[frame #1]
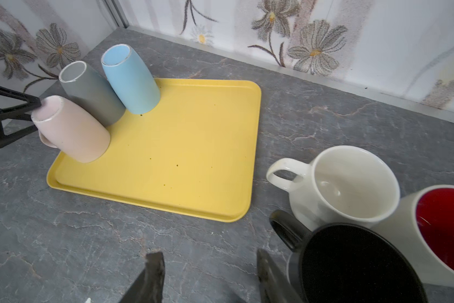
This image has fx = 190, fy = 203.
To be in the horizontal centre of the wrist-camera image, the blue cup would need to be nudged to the right.
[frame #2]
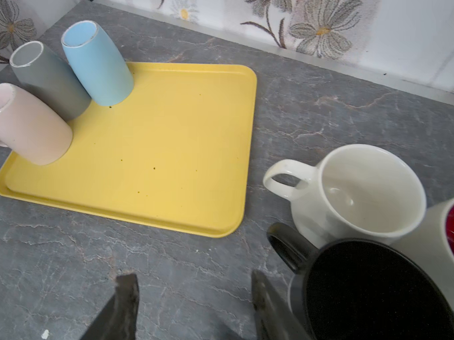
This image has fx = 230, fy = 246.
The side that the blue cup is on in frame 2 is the left.
